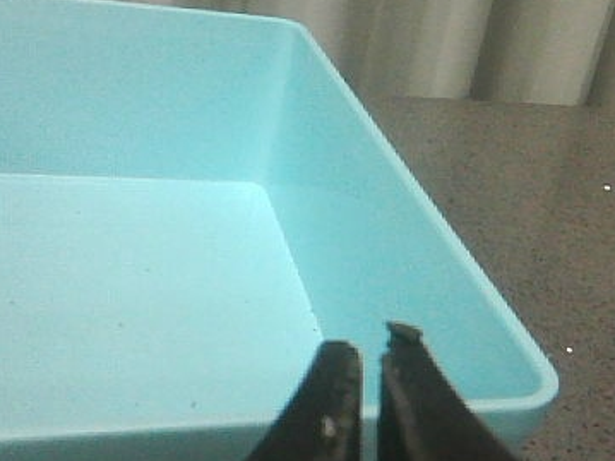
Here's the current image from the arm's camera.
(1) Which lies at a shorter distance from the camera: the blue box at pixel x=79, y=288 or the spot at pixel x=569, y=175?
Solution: the blue box at pixel x=79, y=288
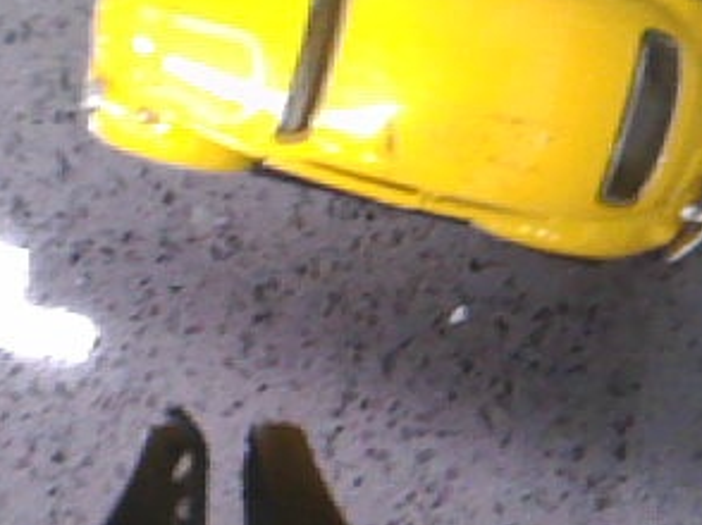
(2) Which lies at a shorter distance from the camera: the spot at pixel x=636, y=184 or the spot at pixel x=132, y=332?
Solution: the spot at pixel x=636, y=184
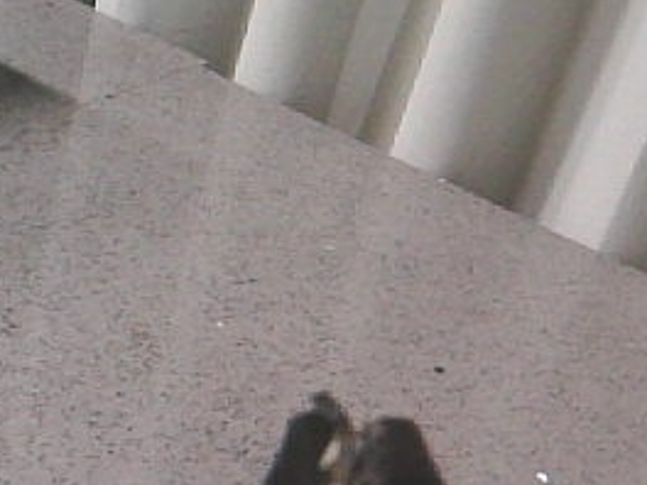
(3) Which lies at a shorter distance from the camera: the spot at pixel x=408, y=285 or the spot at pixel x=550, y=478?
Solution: the spot at pixel x=550, y=478
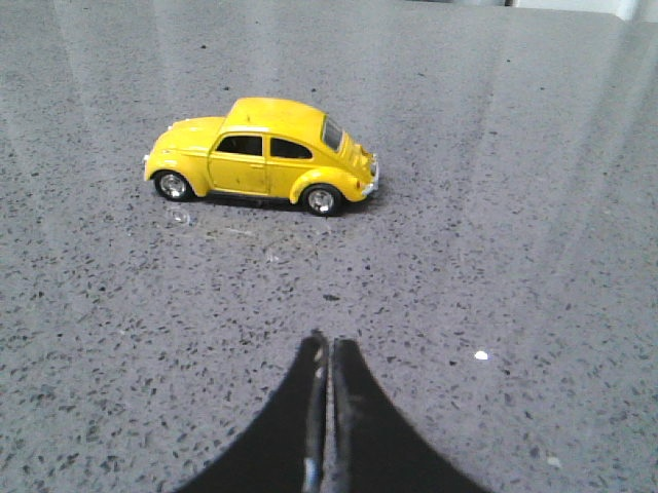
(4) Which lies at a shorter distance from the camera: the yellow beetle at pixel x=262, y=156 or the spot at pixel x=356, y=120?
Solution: the yellow beetle at pixel x=262, y=156
